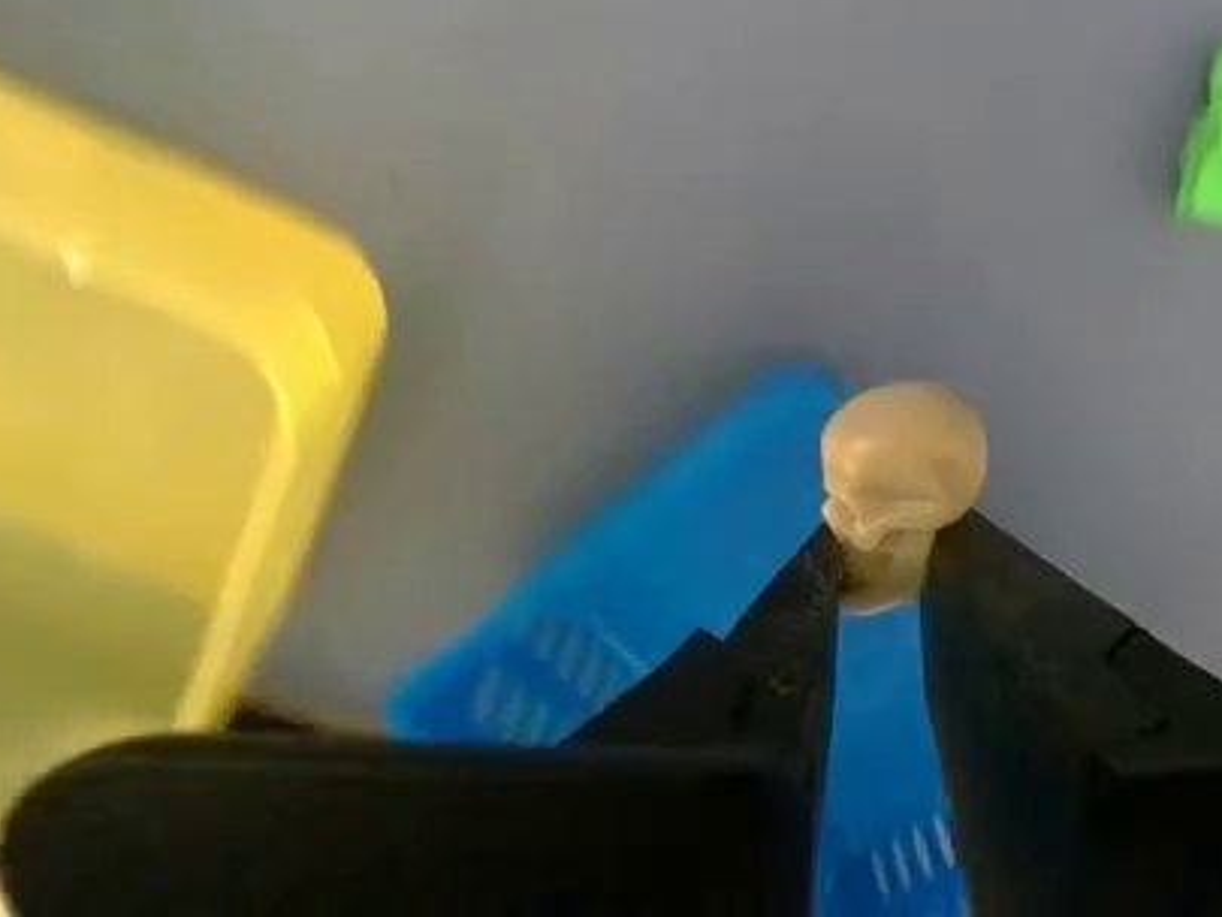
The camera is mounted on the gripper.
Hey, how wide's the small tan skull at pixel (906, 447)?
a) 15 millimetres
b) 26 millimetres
a
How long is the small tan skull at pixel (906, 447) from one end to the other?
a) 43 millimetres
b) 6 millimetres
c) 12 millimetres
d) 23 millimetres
d
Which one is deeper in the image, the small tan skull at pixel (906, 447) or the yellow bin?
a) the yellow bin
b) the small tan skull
a
